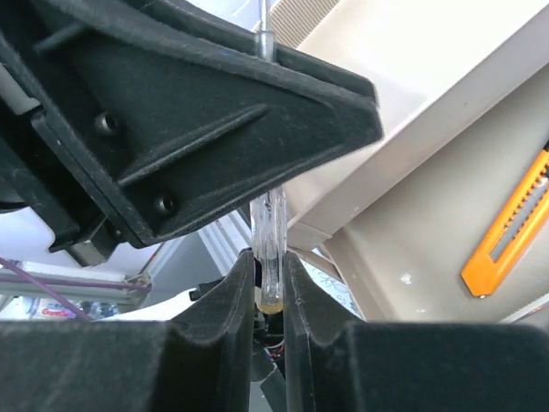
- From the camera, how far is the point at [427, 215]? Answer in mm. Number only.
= 273
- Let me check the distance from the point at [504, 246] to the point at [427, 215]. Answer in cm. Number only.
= 5.7
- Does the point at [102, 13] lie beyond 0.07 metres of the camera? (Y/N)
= Y
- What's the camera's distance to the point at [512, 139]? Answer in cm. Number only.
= 24.9
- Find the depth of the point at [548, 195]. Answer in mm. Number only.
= 222
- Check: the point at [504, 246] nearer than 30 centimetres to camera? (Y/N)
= Y
